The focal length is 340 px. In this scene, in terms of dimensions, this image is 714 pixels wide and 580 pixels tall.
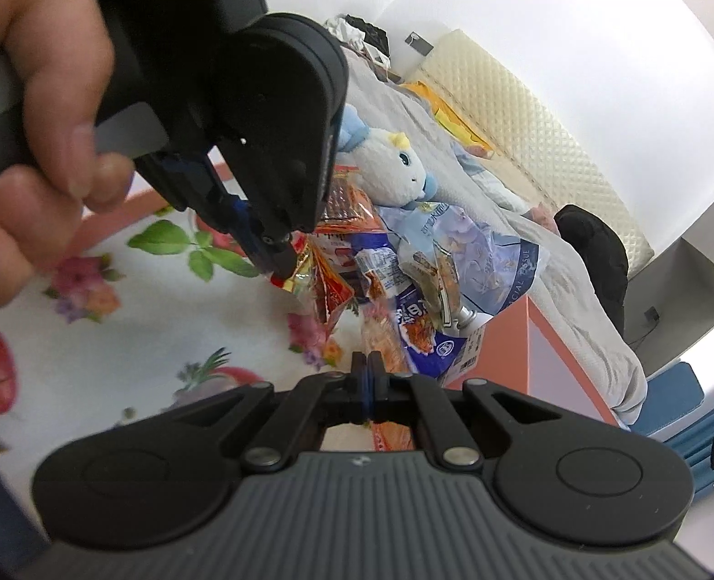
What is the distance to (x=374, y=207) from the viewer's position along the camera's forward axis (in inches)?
16.96

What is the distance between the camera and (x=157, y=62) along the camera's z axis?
6.2cm

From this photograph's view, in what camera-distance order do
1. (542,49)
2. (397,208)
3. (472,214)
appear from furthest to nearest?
(542,49)
(472,214)
(397,208)

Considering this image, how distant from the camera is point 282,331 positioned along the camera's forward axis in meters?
0.251

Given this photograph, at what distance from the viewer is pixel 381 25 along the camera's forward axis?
1.664 m

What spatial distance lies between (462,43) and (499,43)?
23.6 cm

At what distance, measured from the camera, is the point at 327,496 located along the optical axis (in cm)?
4.7

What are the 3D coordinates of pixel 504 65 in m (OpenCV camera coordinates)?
(0.847, -1.292, 1.499)

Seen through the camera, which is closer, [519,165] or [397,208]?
[397,208]

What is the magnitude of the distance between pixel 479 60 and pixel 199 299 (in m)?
1.968

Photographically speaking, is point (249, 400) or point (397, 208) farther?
point (397, 208)

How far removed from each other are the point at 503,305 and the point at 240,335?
0.342 metres

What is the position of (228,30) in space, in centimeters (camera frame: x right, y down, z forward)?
(-3.2, -6.3, 6.0)

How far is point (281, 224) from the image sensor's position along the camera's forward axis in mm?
146

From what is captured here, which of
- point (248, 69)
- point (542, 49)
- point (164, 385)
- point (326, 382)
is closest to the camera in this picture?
point (248, 69)

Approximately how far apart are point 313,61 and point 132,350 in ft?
0.588

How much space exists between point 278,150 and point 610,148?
2.132 metres

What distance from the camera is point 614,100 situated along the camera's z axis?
1.290 meters

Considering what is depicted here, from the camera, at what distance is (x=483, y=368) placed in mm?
269

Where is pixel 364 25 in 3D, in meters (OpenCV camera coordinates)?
(0.038, -1.495, 1.487)

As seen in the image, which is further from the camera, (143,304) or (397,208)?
(397,208)

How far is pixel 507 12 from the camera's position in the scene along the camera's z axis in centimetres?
134.0

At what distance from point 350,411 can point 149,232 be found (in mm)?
211
